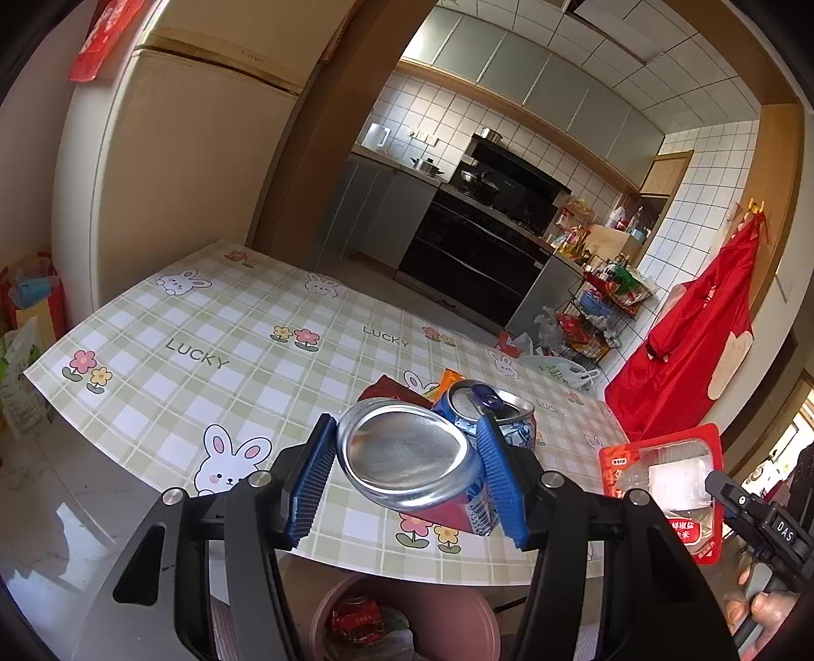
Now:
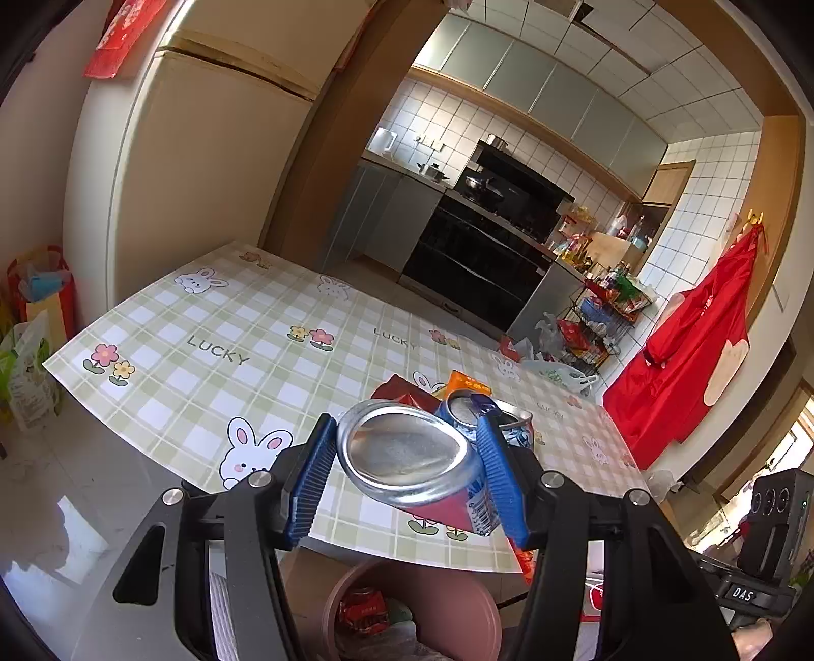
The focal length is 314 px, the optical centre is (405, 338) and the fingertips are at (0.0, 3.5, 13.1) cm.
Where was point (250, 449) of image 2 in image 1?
[226, 458]
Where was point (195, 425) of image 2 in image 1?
[170, 433]
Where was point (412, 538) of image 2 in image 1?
[400, 552]
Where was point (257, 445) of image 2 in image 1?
[234, 453]
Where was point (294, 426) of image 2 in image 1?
[274, 432]
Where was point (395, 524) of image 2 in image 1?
[381, 538]
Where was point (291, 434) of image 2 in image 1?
[270, 441]
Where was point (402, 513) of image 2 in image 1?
[391, 526]
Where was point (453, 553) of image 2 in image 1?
[445, 567]
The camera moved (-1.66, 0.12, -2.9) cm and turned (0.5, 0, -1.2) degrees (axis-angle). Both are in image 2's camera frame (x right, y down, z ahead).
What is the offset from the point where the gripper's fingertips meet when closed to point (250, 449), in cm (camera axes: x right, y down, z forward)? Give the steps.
In image 1: (226, 458)
Lens distortion: too large to triangulate
Depth by eye ≈ 28.6 cm
Right of the camera ≈ -16.3 cm
Down from the camera ≈ 11.7 cm
From the fingertips = (right, down, depth) - fingertips = (-16.3, 11.7, 28.6) - (0.0, 3.5, 13.1) = (-16.3, 8.2, 15.5) cm
Would the fingertips close on that exact spot? no
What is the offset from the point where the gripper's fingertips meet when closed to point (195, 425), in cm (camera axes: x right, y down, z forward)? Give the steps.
In image 1: (170, 433)
Lens distortion: too large to triangulate
Depth by eye ≈ 27.0 cm
Right of the camera ≈ -22.3 cm
Down from the camera ≈ 9.3 cm
From the fingertips = (right, down, depth) - fingertips = (-22.3, 9.3, 27.0) - (0.0, 3.5, 13.1) = (-22.3, 5.8, 13.9) cm
Would the fingertips close on that exact spot? no
